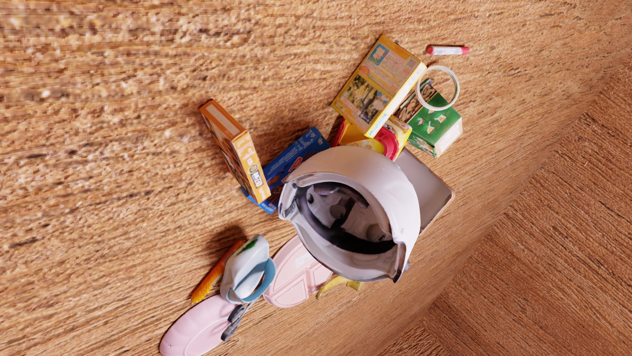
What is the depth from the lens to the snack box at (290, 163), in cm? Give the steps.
Edges: (254, 203), (324, 138)
Physical size across the view ≈ 15.9 cm
Apparent size = √((324 - 254)² + (203 - 138)²) = 96 px
Focal length ≈ 450 px
Depth = focal length · physical size / apparent size = 450 · 15.9 / 96 = 74.5 cm
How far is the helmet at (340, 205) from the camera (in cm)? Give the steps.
Edges: (277, 211), (420, 212)
Physical size across the view ≈ 23.1 cm
Apparent size = √((420 - 277)² + (212 - 211)²) = 143 px
Depth = focal length · physical size / apparent size = 450 · 23.1 / 143 = 72.7 cm
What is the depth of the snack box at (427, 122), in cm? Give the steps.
Edges: (409, 95), (449, 147)
Physical size across the view ≈ 13.4 cm
Apparent size = √((449 - 409)² + (147 - 95)²) = 66 px
Depth = focal length · physical size / apparent size = 450 · 13.4 / 66 = 91.4 cm
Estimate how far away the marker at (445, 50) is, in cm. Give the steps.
Edges: (426, 50), (469, 50)
Physical size across the view ≈ 8.4 cm
Apparent size = 469 - 426 = 43 px
Depth = focal length · physical size / apparent size = 450 · 8.4 / 43 = 87.9 cm
